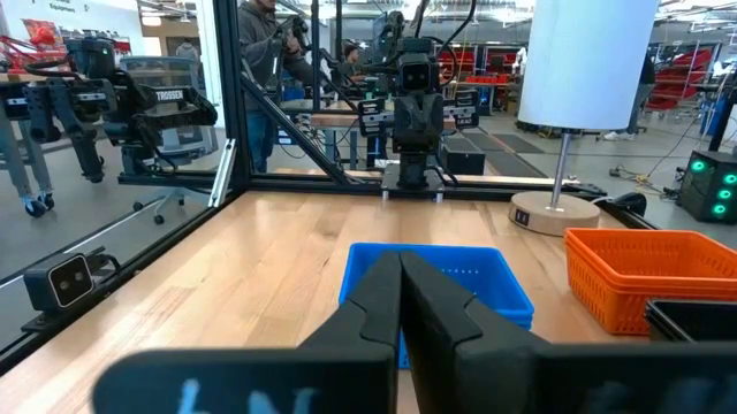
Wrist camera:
### what is distance between the point at [227, 69] and the point at [614, 165]
Report lengths in metres. Digits only.
3.93

### What's the distance from my viewpoint to the point at [82, 366] in metres? Digits only.
0.32

### distance from camera to the point at [662, 67] in metres? Digits only.
4.15

### I want to know how far the point at [665, 220] is from the camera. Report lengths in metres. Digits only.
2.59

### Of the point at [227, 69] and the point at [631, 31], which is a longer way from the camera?
point at [227, 69]

